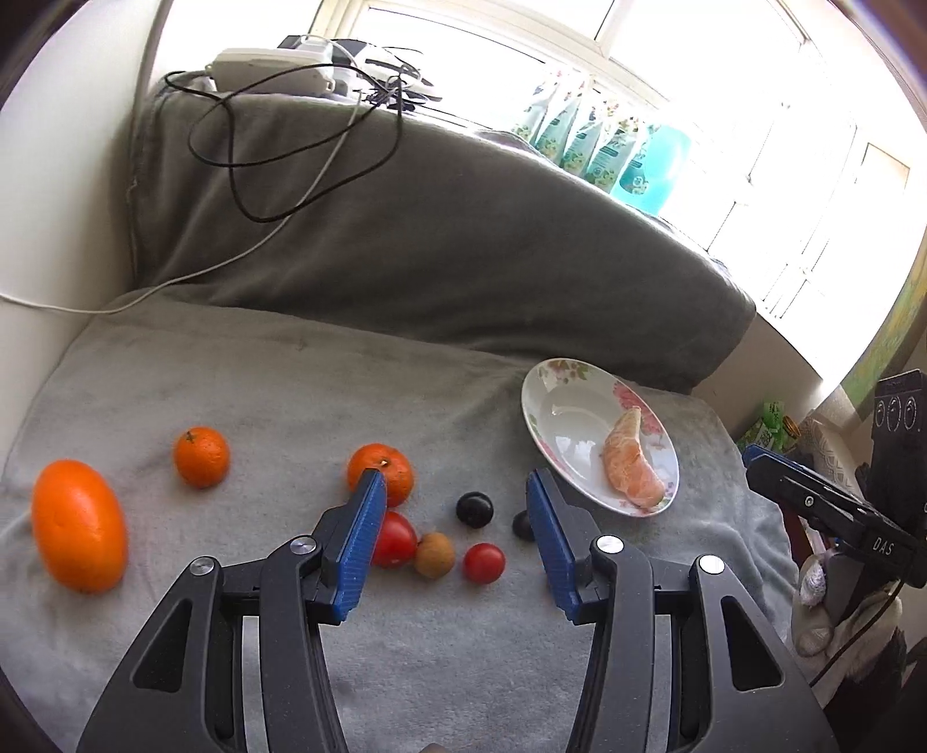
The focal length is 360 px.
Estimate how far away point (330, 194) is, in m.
0.26
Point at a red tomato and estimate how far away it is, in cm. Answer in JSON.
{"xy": [484, 560], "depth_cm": 18.7}
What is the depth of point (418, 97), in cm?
52.3
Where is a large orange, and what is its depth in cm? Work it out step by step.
Location: (384, 459)
Opposite edges: (350, 459), (413, 486)
Span in the image = √((413 - 350)² + (486 - 459)²) = 69 px
Real span ≈ 4.0 cm
Distance from the camera = focal length × real span / span in the image = 360 × 4.0 / 69 = 20.9 cm
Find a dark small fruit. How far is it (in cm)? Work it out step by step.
Location: (474, 508)
Opposite edges: (456, 510), (493, 510)
Span in the image = 493 - 456 = 37 px
Real span ≈ 2.4 cm
Distance from the camera = focal length × real span / span in the image = 360 × 2.4 / 37 = 23.4 cm
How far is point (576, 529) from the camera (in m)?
0.08
